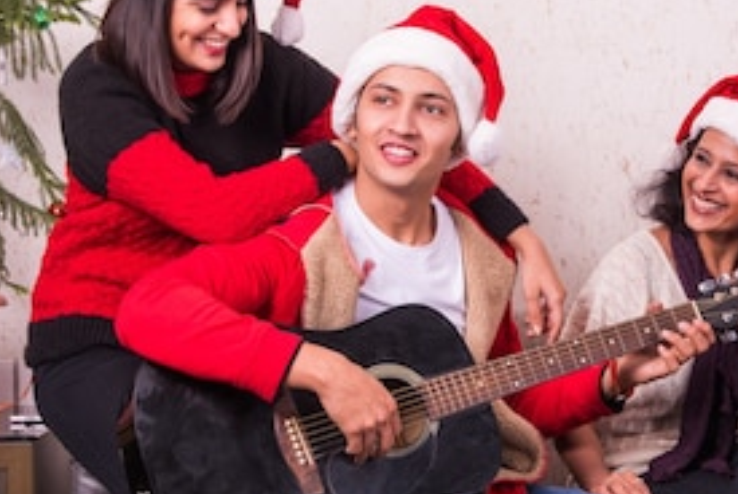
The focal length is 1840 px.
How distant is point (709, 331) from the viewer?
2.34 meters

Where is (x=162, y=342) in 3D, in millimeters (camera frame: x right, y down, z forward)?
(-246, 114, 2223)

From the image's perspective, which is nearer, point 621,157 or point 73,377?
point 73,377

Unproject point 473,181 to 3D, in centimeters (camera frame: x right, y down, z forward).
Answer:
(15, -10, 269)

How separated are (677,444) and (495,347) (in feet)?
1.07

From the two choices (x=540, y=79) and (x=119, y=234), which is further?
(x=540, y=79)

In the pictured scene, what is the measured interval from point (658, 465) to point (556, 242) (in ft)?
2.38

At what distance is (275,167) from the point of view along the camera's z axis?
2.45 metres

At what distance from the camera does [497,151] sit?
8.30 feet

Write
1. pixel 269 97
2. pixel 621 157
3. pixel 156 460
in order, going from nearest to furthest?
1. pixel 156 460
2. pixel 269 97
3. pixel 621 157

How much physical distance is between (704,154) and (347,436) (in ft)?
2.67

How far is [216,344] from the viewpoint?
7.20 ft

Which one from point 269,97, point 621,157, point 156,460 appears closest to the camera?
point 156,460

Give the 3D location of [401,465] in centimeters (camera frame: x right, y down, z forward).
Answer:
(4, 27, 228)

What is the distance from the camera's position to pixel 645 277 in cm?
266

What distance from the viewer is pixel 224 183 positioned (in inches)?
94.7

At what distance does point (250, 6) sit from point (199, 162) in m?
0.25

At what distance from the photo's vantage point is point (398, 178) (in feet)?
7.90

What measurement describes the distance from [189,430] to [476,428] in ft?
1.19

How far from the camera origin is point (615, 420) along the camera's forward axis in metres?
2.70

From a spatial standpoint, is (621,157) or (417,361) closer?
(417,361)

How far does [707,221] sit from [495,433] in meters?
0.55

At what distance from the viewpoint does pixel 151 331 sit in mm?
2230
